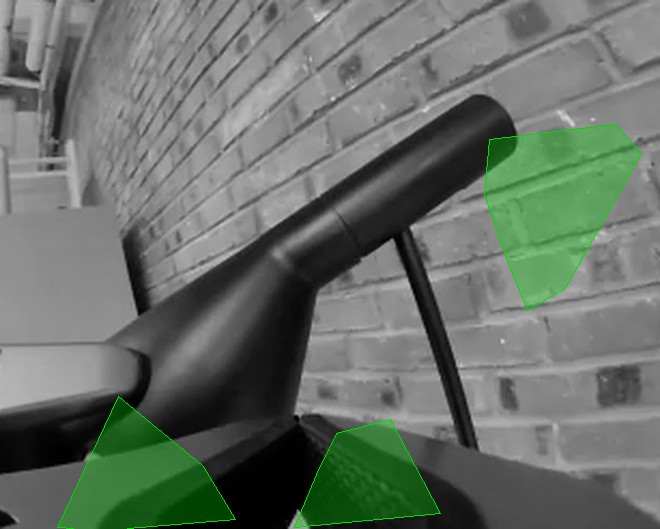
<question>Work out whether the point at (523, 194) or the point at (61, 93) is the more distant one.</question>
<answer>The point at (61, 93).</answer>
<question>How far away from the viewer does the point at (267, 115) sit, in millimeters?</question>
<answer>463 millimetres.</answer>
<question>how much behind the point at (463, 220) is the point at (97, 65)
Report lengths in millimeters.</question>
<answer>702 millimetres.</answer>
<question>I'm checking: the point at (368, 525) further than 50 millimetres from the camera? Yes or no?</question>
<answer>Yes.</answer>
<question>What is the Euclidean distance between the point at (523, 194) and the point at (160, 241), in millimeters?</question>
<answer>804 millimetres.</answer>
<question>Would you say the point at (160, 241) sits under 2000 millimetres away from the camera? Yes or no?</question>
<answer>Yes.</answer>
